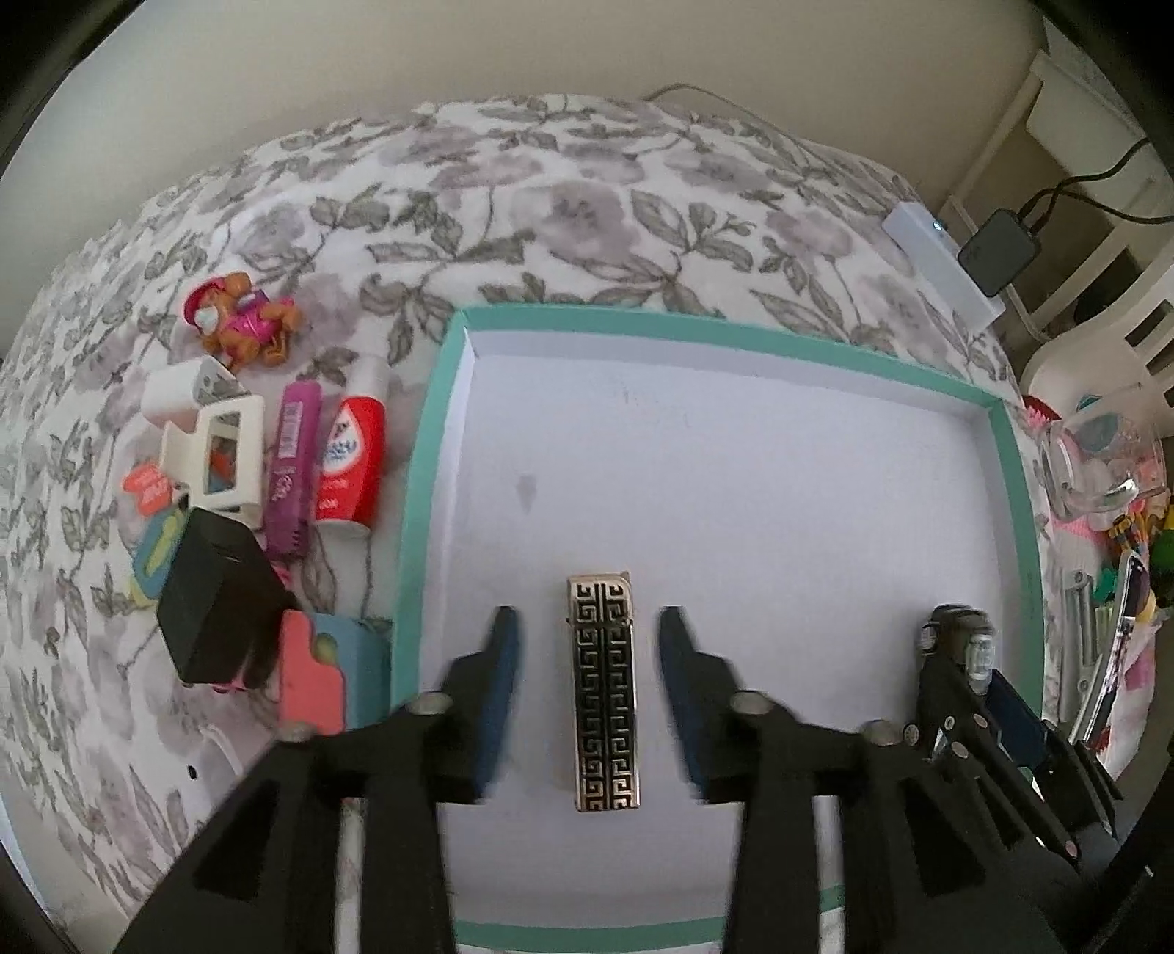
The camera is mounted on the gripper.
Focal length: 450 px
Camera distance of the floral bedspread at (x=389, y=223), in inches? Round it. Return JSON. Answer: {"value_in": 8}
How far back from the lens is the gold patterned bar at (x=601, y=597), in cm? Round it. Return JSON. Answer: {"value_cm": 14}
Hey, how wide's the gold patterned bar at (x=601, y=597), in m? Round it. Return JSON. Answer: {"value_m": 0.02}
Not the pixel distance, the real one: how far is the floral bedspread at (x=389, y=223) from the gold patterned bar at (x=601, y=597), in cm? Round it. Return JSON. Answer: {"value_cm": 24}
